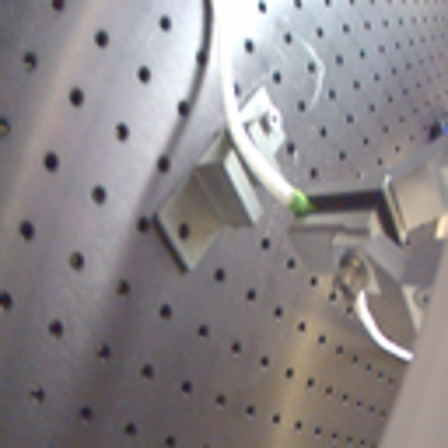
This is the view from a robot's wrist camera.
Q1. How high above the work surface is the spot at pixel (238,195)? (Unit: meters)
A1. 0.03

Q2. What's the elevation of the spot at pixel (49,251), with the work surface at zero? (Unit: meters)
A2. 0.00

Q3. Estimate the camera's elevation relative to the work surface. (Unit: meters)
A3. 0.17

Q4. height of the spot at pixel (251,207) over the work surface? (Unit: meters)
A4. 0.03

